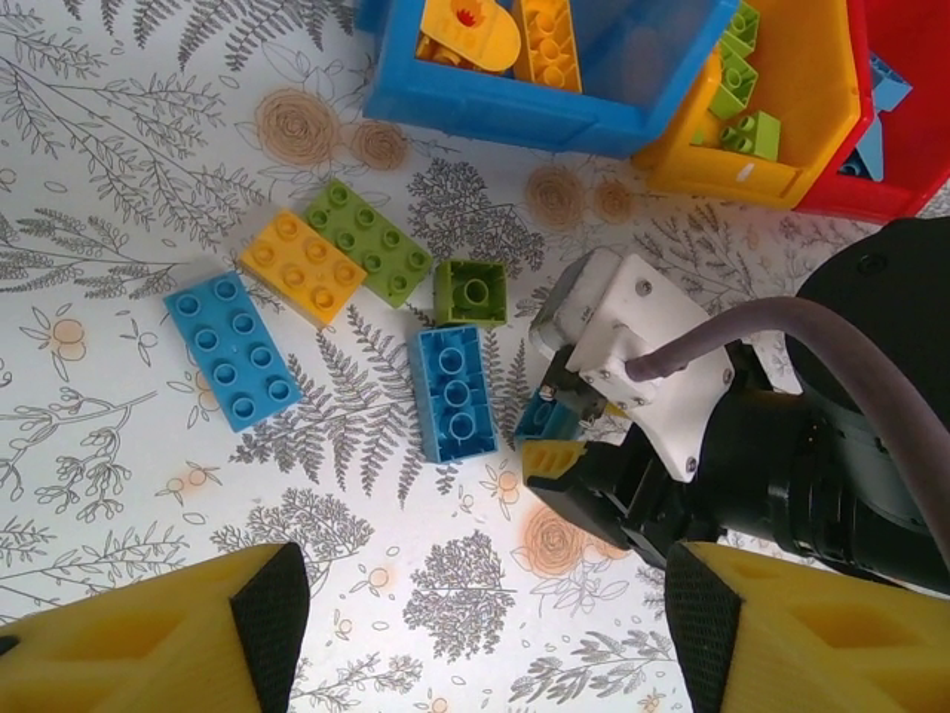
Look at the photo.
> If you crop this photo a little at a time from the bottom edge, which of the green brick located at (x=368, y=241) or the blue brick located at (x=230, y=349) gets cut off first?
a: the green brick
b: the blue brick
b
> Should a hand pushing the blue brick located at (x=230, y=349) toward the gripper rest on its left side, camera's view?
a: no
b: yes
b
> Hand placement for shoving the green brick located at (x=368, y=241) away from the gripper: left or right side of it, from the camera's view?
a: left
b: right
b
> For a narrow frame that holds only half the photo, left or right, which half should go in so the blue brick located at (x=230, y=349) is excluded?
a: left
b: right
b
